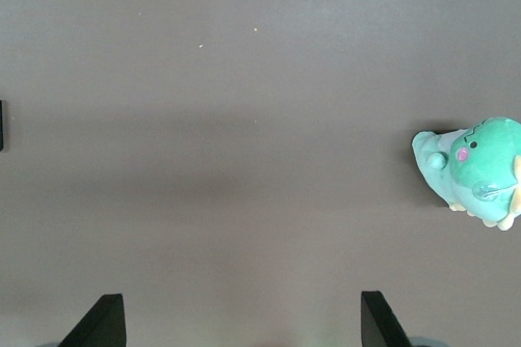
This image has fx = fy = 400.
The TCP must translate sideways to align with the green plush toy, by 0.26 m to the right.
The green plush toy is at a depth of 0.45 m.
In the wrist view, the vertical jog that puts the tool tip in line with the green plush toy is 0.01 m up.
